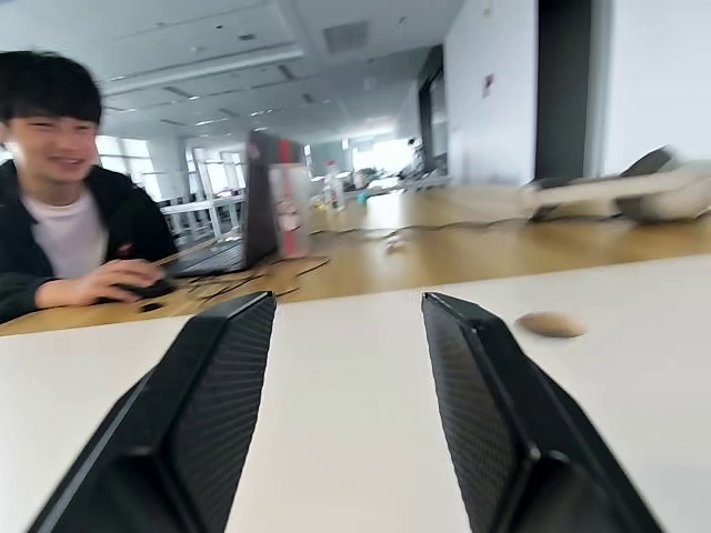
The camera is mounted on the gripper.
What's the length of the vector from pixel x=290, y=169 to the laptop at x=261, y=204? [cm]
9 cm

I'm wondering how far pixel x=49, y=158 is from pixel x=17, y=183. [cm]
15 cm

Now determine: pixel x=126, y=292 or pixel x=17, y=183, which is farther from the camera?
pixel x=17, y=183

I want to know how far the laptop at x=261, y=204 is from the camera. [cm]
62 cm

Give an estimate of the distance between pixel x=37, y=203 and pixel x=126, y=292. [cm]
38 cm

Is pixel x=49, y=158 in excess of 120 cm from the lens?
no

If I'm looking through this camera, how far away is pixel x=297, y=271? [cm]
57 cm

